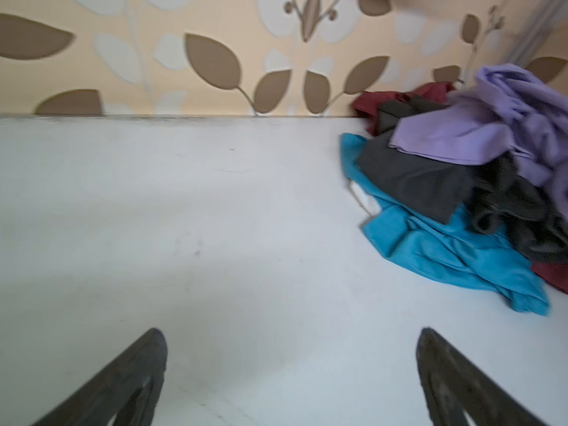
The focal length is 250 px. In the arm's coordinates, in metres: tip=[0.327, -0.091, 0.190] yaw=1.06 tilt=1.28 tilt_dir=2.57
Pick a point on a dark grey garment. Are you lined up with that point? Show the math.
Dark grey garment: pixel (430, 185)
Spot straight below the gripper: (247, 422)
Offset right in the image ≈ 0.236 m
Offset up in the image ≈ 0.252 m
Image right, in the arm's axes = (cos(yaw), sin(yaw)) = (cos(1.06), sin(1.06)) = (0.489, 0.872)
Image up, in the arm's axes = (-sin(yaw), cos(yaw)) = (-0.872, 0.489)
Move = offset right × image right + offset up × image up = 0.236 × (0.489, 0.872) + 0.252 × (-0.872, 0.489) = (-0.104, 0.329) m
Target = tip + move = (0.327, -0.091) + (-0.104, 0.329) = (0.223, 0.238) m
Distance to move = √((-0.104)² + 0.329²) = 0.345 m
Lined up (within 0.02 m)? 0.345 ≥ 0.02, so no
